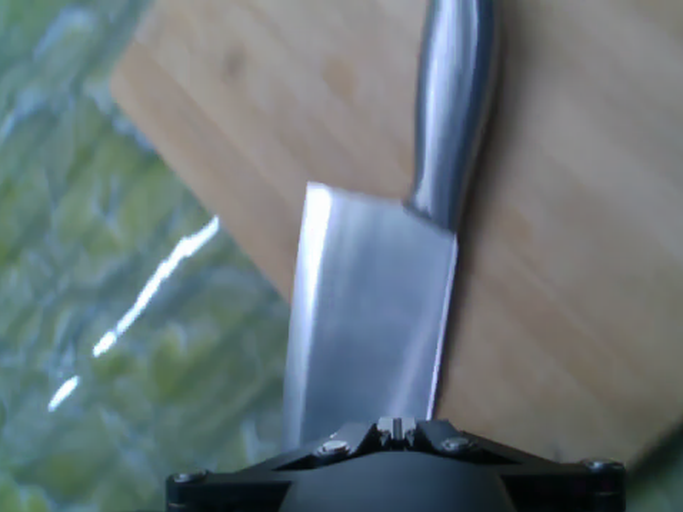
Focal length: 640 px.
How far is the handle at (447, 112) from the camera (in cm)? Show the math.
Actual size ≈ 2.8 cm
Endpoints: (416, 110), (486, 116)
Size in pixels = sqrt((486 - 416)^2 + (116 - 110)^2) = 70 px
Depth = focal length * actual size / size in pixels = 640 * 2.8 / 70 = 25.6 cm
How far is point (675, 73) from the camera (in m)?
0.239
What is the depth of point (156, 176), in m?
0.380
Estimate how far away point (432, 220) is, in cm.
26.8
